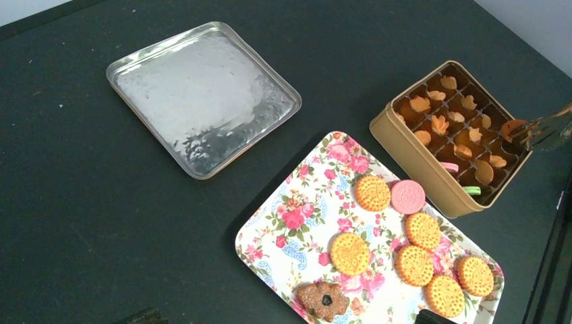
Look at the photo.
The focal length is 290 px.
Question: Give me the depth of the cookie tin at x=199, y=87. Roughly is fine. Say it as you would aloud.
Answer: Thirty-eight centimetres

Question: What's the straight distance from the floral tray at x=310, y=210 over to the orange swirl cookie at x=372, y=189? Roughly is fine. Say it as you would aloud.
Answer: Nine centimetres

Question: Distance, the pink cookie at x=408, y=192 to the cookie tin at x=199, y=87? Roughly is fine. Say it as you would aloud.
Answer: Thirty-one centimetres

